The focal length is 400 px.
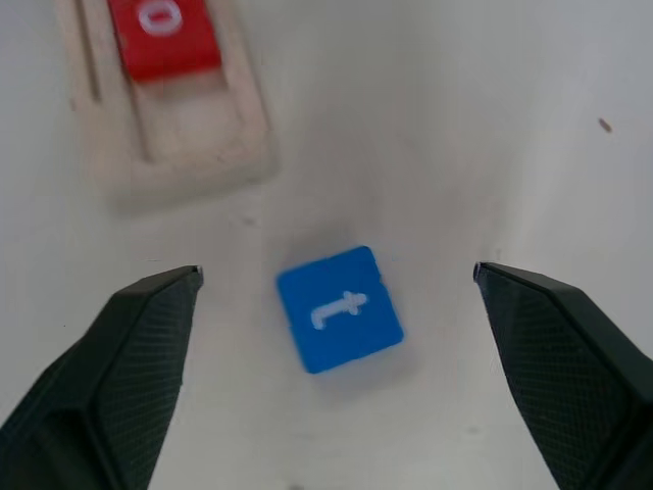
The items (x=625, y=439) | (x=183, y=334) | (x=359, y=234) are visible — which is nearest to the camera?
(x=625, y=439)

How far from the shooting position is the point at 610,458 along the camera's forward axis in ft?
0.20

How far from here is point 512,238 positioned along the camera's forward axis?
15.6 centimetres

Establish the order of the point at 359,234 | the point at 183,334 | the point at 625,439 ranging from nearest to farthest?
the point at 625,439
the point at 183,334
the point at 359,234

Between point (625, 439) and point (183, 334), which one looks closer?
point (625, 439)

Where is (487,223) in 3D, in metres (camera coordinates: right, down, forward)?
(0.065, -0.008, 0.157)

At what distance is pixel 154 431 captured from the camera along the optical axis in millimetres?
75

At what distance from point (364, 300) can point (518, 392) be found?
0.174ft

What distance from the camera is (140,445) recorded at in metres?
0.07

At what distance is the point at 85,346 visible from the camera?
0.06 meters

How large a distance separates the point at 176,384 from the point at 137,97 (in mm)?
111

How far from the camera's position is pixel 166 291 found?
81 mm

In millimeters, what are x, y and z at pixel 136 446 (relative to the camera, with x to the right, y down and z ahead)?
(-31, 34, 67)

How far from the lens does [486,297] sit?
0.337 feet

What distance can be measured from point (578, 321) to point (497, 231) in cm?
9.5

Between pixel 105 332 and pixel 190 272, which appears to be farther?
pixel 190 272

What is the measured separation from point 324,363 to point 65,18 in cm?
15.6

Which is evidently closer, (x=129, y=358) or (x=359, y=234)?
(x=129, y=358)

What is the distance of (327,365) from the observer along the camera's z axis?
0.12 m

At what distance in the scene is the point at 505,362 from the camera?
0.298ft

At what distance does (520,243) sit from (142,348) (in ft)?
0.46

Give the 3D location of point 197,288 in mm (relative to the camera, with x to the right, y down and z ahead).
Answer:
(-31, 11, 102)
